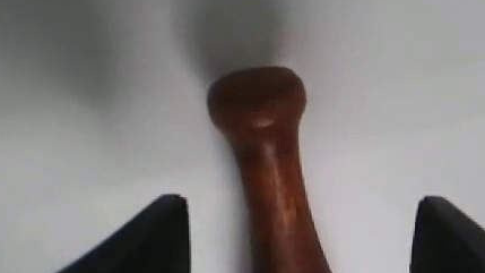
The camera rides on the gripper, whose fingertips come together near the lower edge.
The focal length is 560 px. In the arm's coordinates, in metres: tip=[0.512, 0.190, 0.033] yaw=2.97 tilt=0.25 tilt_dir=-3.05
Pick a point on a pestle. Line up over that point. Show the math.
Pestle: pixel (286, 256)
Going straight down, the gripper lands at: (279, 217)
Gap right in the picture ≈ 0.002 m
Gap up in the picture ≈ -0.010 m
Picture right, in the arm's axes = (cos(yaw), sin(yaw)) = (cos(2.97), sin(2.97)) = (-0.985, 0.171)
Picture up, in the arm's axes = (-sin(yaw), cos(yaw)) = (-0.171, -0.985)
Move = gap right × picture right + gap up × picture up = 0.002 × (-0.985, 0.171) + (-0.010) × (-0.171, -0.985) = (0.000, 0.010) m
Target = tip + move = (0.512, 0.190) + (0.000, 0.010) = (0.512, 0.200) m
Distance to move = √(0.000² + 0.010²) = 0.010 m
Lined up already (within 0.02 m)? 0.010 < 0.02, so yes
